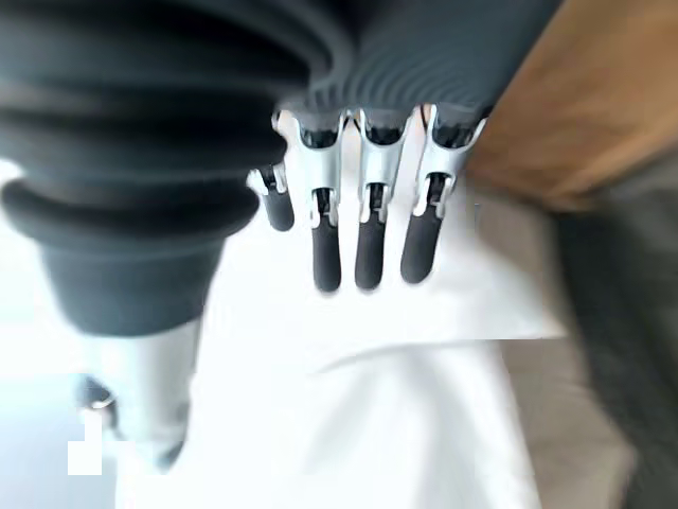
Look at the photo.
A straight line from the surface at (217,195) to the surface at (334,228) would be 7.8 cm long.
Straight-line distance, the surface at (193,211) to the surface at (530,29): 6.9 cm.
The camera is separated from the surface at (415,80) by 6.8 cm.
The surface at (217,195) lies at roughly 6.4 cm from the camera.
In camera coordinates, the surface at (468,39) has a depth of 6.0 cm.
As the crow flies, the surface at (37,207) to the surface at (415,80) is 7.2 cm.
